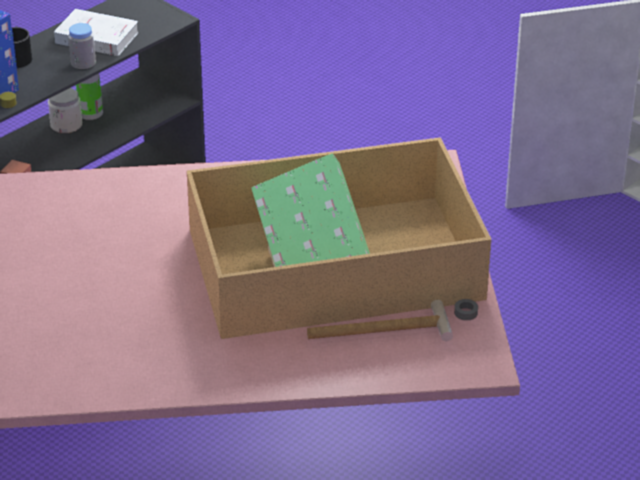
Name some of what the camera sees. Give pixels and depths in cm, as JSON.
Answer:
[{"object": "box", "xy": [310, 214], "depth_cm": 403.0}, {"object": "hammer", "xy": [388, 325], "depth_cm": 395.0}]

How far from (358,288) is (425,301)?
6.52 inches

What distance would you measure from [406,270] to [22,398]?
86.0cm

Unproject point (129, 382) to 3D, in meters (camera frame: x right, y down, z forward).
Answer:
(-0.400, 0.299, 3.835)

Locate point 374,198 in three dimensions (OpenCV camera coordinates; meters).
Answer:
(0.129, -0.098, 4.310)

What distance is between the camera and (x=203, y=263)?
4.071 meters

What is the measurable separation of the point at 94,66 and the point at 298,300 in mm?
1164

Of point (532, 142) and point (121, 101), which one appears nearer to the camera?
point (121, 101)

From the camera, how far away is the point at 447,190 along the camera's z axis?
4.225m

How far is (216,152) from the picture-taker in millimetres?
5852

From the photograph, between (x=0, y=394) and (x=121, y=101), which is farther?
(x=121, y=101)

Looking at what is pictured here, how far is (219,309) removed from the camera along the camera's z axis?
12.788 ft

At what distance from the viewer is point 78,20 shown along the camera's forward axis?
192.65 inches

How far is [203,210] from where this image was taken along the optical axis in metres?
4.217

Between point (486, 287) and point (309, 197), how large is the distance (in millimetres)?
439

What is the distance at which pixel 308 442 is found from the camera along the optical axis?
188.85 inches

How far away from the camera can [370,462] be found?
4.738m
